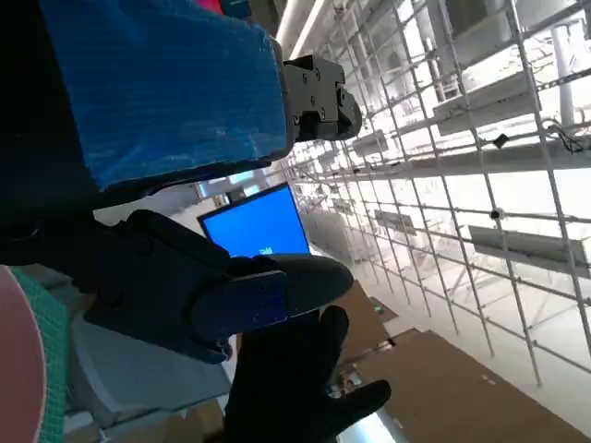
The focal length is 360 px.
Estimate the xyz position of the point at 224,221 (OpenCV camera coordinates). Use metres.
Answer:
(-0.253, -0.010, 1.319)

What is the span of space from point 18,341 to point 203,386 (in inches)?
34.07

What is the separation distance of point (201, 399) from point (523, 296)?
3216mm

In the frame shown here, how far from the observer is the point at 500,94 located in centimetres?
268.7

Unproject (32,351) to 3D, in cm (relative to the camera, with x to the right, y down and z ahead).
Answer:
(-21.0, 10.2, 28.8)

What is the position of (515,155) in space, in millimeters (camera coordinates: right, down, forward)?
(1683, -519, 2731)

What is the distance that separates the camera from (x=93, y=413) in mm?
1074

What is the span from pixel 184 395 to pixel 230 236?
0.543m

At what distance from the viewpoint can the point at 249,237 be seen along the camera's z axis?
1360 mm

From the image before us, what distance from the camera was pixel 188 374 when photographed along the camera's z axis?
106.5 centimetres

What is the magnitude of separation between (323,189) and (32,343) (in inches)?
223.87

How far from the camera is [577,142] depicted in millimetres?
2205

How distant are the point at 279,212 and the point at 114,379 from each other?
75.7cm

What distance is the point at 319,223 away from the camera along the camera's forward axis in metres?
5.927

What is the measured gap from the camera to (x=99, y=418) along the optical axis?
1.083 metres

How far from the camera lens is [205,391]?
105.9cm

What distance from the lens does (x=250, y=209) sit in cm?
133.8
